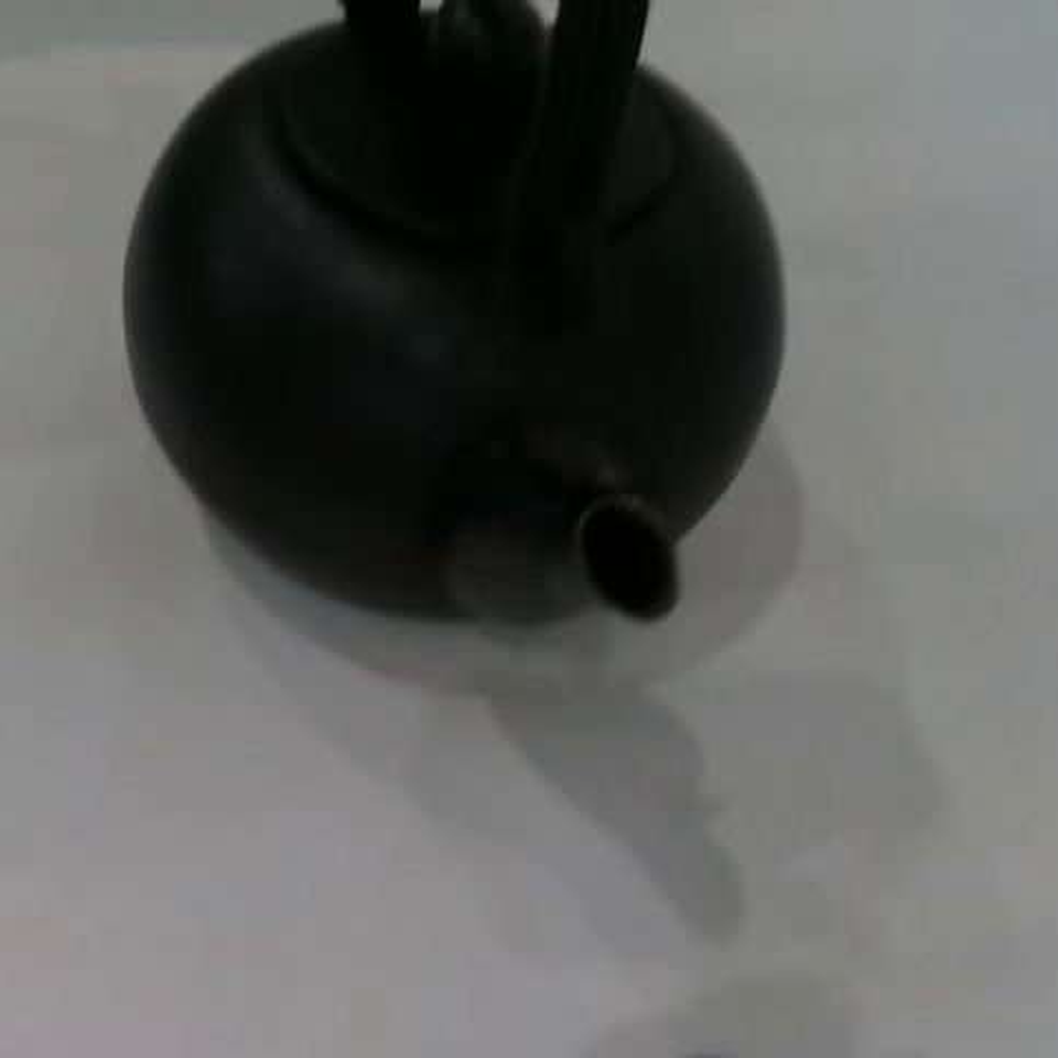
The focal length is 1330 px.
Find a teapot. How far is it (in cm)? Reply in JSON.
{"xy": [452, 287], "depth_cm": 21.6}
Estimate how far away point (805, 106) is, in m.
0.413
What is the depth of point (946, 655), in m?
0.282
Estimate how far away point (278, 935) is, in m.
0.230
